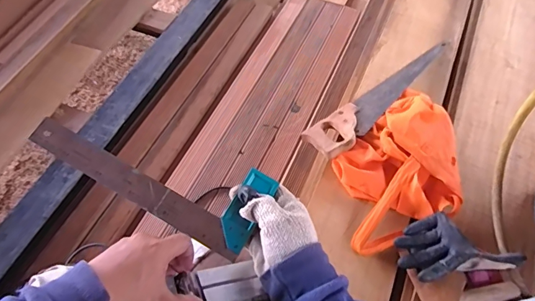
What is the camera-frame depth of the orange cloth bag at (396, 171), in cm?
78.3
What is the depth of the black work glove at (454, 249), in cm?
67.6
